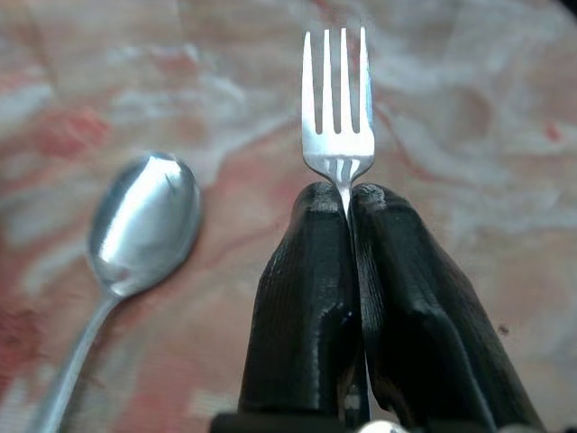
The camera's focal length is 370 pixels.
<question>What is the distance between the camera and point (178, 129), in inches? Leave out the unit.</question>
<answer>7.6</answer>
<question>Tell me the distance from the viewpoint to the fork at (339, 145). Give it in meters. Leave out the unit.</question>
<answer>0.106</answer>
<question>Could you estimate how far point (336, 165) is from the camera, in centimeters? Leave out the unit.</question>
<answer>10.1</answer>
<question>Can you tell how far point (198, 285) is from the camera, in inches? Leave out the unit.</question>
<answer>5.5</answer>
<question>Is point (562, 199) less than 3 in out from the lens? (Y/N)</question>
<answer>N.</answer>
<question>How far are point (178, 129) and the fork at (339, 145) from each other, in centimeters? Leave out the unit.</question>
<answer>11.7</answer>
